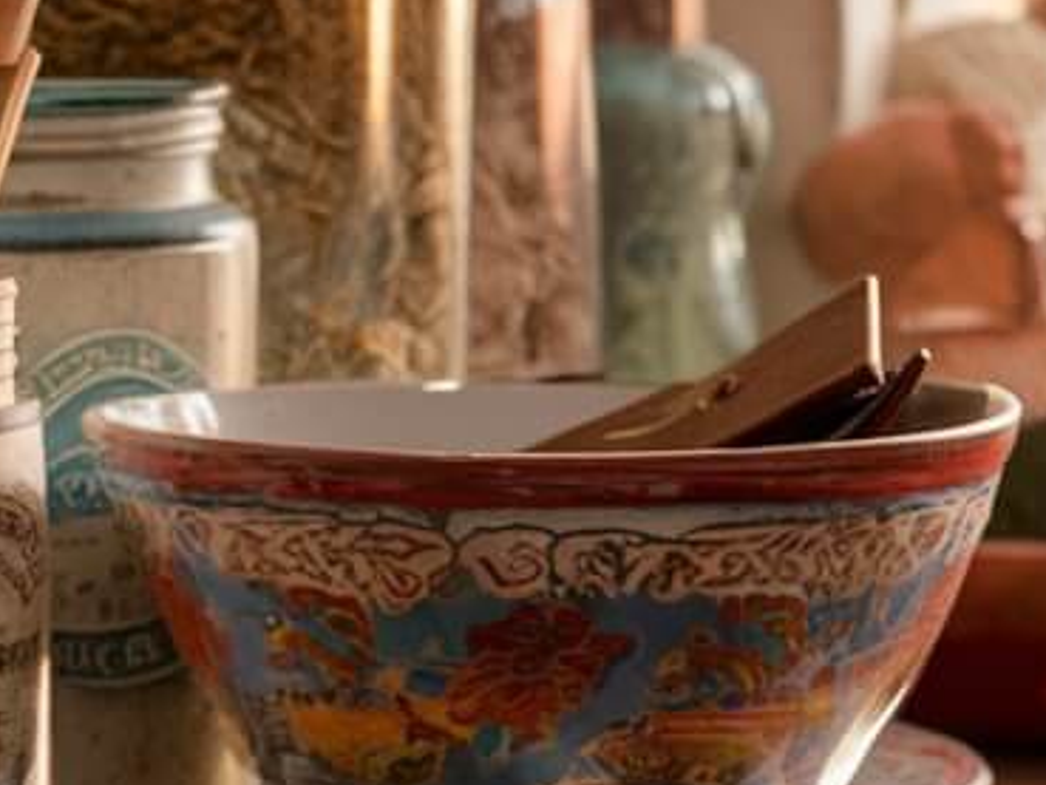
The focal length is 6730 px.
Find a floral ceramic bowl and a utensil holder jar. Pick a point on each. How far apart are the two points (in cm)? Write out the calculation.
Floral ceramic bowl: at (545, 610), depth ≈ 133.6 cm
Utensil holder jar: at (83, 349), depth ≈ 144.5 cm
Difference across the image ≈ 10.2 cm
Depth difference = 144.5 - 133.6 = 10.9 cm
Distance = sqrt(difference across the image^2 + depth difference^2) = sqrt(10.2^2 + 10.9^2) = 14.9 cm
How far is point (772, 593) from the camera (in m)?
1.33
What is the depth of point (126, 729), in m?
1.45
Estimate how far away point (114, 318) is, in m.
1.45
